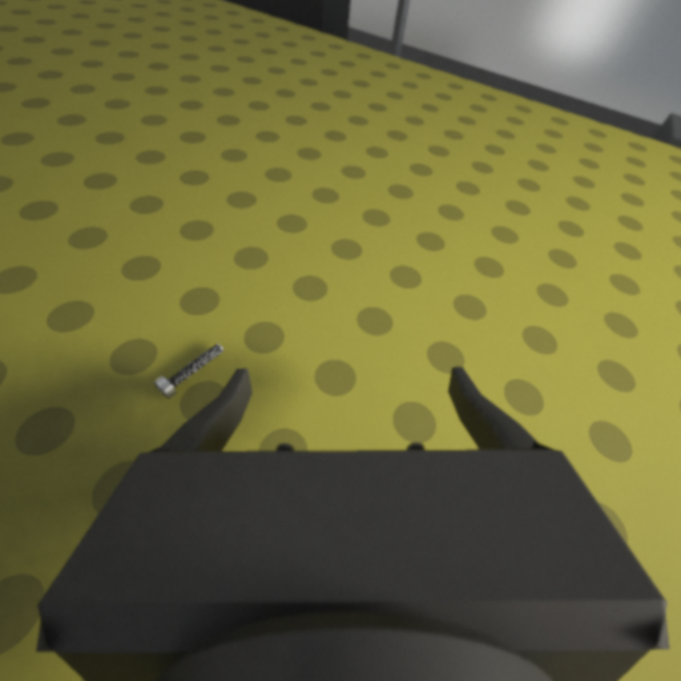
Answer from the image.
Does the camera see the point at x=133, y=287 from a shorter distance than the bolt located at x=186, y=371? -> no
Estimate the camera's range to the point at x=186, y=335. Answer in mm. -> 199 mm
How far from the camera would you say the point at x=345, y=168 is (mm)? -> 322 mm
distance the bolt located at x=186, y=371 and the point at x=186, y=335
Answer in mm. -> 30 mm
Tell me if the point at x=540, y=160 is beyond 200 mm from the camera. -> yes
Which is nearest the camera out of the point at x=623, y=257 and the point at x=653, y=184? -> the point at x=623, y=257
the depth at the point at x=176, y=345 (mm)? -> 194 mm
Estimate how far the point at x=133, y=287 lies from the point at x=176, y=345 in the physical scene. Answer in mm. -> 54 mm
